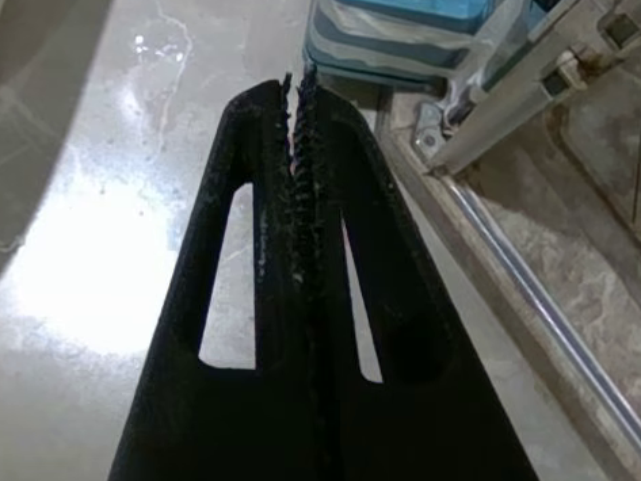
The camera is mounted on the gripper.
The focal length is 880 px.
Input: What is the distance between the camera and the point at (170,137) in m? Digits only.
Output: 0.674
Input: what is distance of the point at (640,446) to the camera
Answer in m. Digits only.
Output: 0.650
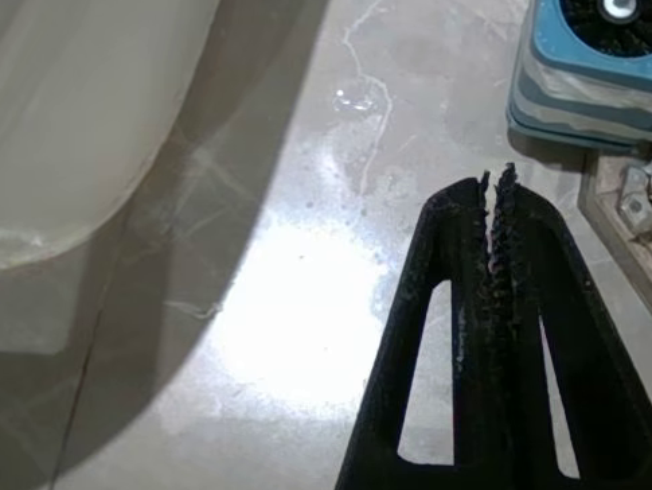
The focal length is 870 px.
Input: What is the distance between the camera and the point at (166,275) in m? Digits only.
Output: 0.666
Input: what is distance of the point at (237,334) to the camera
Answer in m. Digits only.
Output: 0.655
